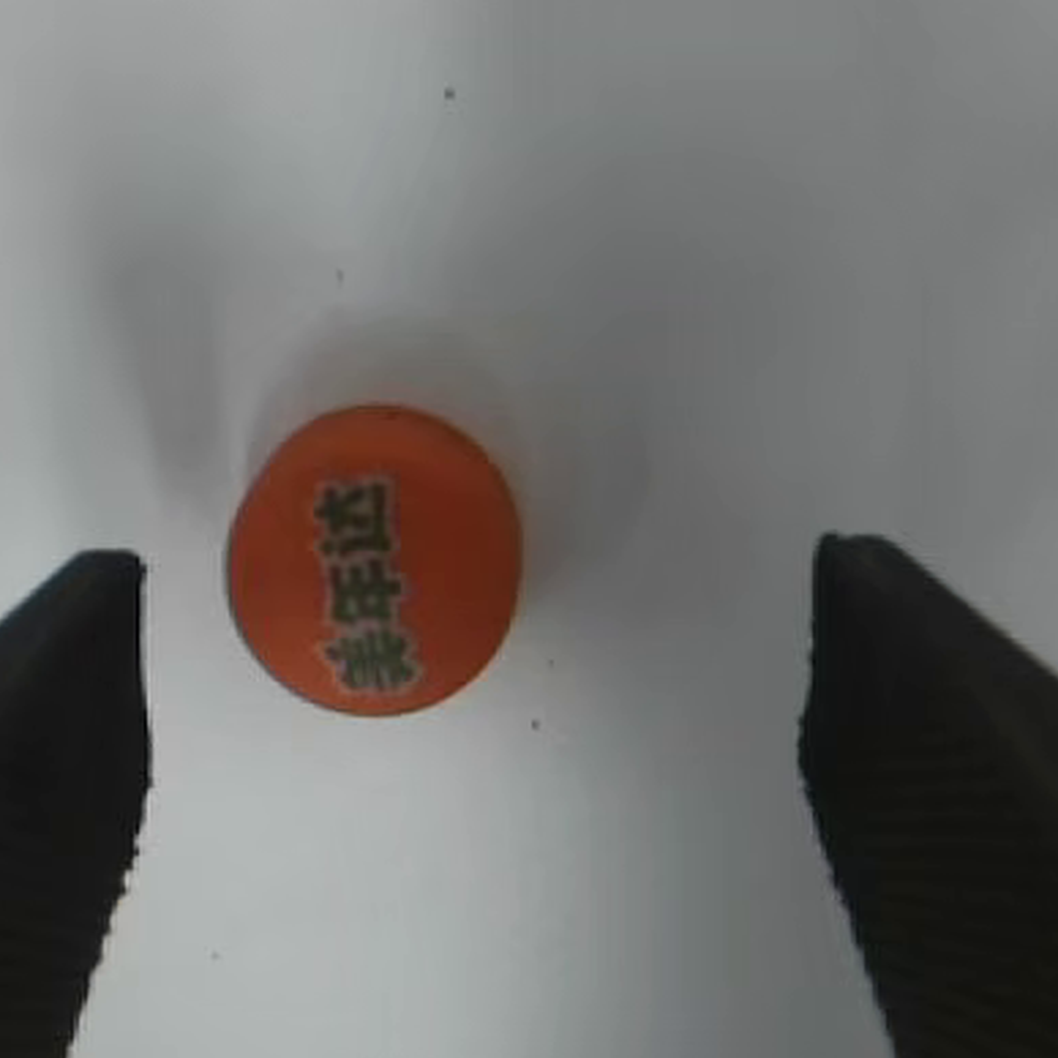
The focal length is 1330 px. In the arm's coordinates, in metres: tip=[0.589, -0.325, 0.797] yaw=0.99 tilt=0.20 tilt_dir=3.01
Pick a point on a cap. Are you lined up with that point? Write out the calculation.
Cap: at (374, 557)
Spot straight below the gripper: (483, 639)
Offset right in the image ≈ -0.009 m
Offset up in the image ≈ 0.008 m
Image right, in the arm's axes = (cos(yaw), sin(yaw)) = (cos(0.99), sin(0.99)) = (0.549, 0.836)
Image up, in the arm's axes = (-sin(yaw), cos(yaw)) = (-0.836, 0.549)
Move = offset right * image right + offset up * image up = -0.009 * (0.549, 0.836) + 0.008 * (-0.836, 0.549) = (-0.012, -0.003) m
Goal = tip + move = (0.589, -0.325) + (-0.012, -0.003) = (0.577, -0.328) m
Length of the move = sqrt((-0.012)^2 + (-0.003)^2) = 0.012 m
Lined up (within 0.02 m)? 0.012 < 0.02, so yes
